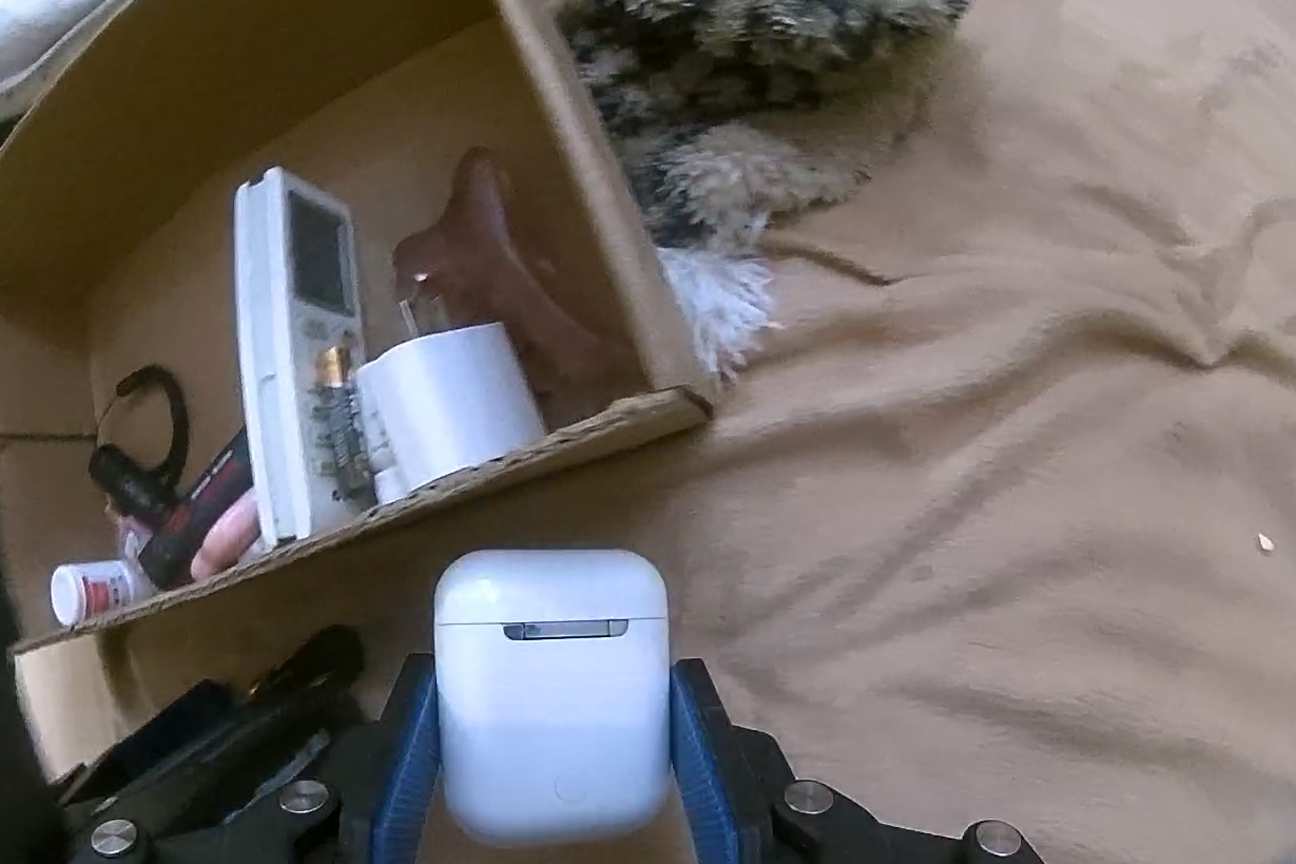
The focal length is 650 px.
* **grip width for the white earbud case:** 0.039 m
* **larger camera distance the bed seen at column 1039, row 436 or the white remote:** The white remote
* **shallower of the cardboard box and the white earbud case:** The white earbud case
